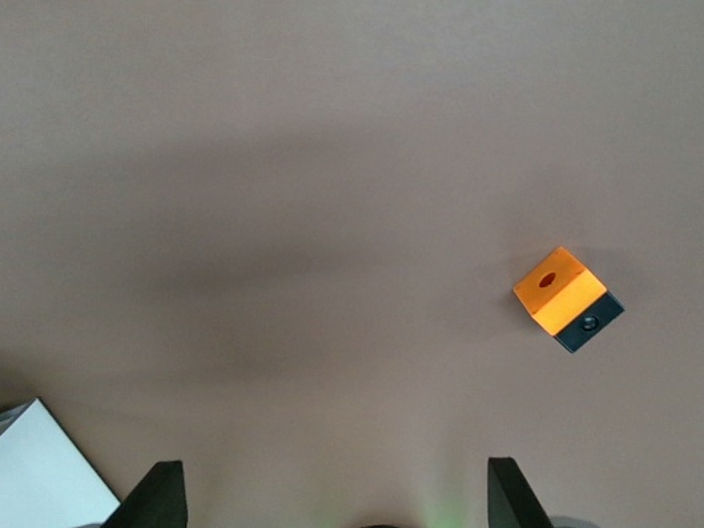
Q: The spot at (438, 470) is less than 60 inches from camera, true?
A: Yes
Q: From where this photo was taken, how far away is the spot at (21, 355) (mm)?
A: 621 millimetres
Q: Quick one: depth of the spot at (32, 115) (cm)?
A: 52.3 centimetres
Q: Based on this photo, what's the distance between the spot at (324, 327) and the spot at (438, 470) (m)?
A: 0.260 metres
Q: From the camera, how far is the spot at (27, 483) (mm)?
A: 567 millimetres
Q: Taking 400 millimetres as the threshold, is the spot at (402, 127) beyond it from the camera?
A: Yes
